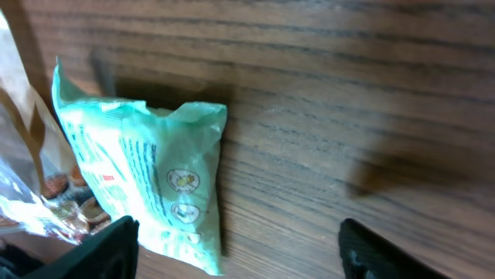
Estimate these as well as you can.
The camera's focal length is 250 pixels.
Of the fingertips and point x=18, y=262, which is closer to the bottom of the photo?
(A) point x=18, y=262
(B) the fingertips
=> (A) point x=18, y=262
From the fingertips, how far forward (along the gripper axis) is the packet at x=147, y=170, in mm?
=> 11mm.
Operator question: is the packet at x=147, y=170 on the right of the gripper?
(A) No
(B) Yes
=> (A) No
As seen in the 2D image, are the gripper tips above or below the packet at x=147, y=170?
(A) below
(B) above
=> (A) below
